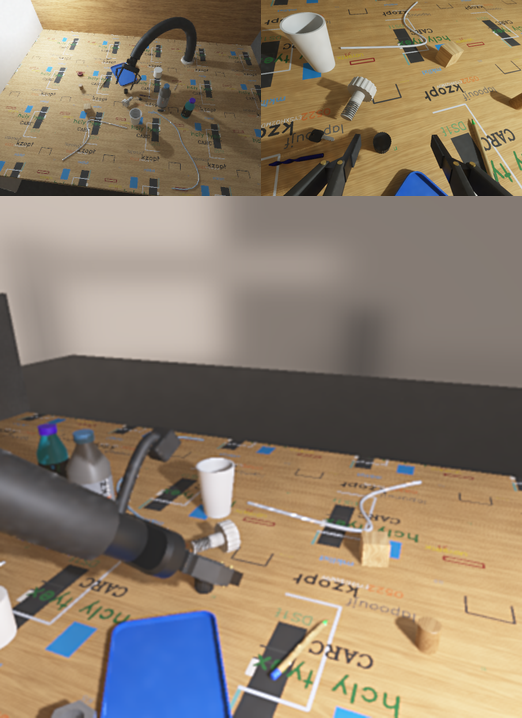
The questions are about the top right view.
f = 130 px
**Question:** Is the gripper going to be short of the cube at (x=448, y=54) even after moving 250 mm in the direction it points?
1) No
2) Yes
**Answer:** 1) No

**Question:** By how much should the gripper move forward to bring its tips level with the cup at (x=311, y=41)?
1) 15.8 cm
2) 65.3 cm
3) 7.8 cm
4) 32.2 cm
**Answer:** 3) 7.8 cm

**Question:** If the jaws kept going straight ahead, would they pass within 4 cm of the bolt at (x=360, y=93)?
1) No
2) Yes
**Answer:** 1) No

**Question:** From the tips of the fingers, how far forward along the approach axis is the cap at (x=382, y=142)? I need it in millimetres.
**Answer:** 11 mm

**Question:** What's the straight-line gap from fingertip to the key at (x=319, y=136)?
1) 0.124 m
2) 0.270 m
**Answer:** 1) 0.124 m

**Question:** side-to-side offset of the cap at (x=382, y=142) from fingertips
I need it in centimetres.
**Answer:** left by 2.0 cm

